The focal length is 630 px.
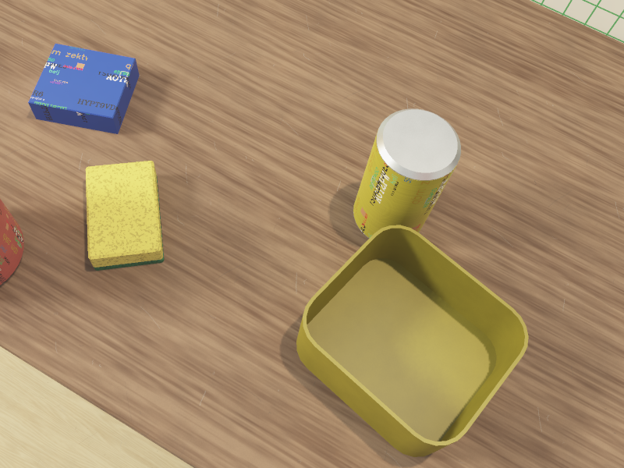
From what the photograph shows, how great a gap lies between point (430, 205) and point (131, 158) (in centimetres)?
28.0

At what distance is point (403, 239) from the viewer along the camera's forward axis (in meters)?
0.524

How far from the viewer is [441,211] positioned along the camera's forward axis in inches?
23.32

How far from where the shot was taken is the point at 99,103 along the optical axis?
578 mm

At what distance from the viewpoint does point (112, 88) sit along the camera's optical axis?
0.587 m

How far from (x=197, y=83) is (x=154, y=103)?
48 millimetres

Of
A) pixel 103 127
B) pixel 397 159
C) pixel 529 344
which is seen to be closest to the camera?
pixel 397 159

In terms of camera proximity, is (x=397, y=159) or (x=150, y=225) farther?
(x=150, y=225)

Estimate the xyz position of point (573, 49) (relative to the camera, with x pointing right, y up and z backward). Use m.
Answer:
(0.294, 0.207, -0.704)

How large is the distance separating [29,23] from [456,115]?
0.451 meters

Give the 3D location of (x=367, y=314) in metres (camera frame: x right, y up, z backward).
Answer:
(0.048, -0.069, -0.536)

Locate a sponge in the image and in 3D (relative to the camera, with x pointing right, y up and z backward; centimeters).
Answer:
[123,215], at (-15.9, 1.6, -52.9)

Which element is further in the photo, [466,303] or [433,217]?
[433,217]

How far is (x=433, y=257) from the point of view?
513mm

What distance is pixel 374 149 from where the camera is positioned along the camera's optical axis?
0.486 m

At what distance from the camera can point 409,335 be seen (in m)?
0.531

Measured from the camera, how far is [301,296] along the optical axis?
0.541m

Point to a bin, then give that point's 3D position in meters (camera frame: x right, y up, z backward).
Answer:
(410, 341), at (0.083, -0.091, -0.529)

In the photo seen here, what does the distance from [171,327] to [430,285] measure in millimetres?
225

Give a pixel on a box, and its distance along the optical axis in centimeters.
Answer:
[85,88], 58.4 centimeters

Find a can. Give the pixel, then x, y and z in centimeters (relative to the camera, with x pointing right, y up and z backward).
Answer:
[405, 171], at (7.0, 4.7, -46.4)
